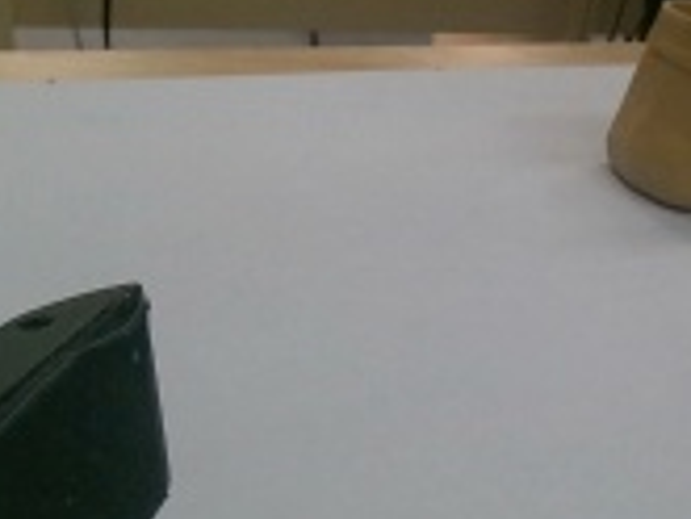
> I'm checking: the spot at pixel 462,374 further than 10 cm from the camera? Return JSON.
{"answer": true}
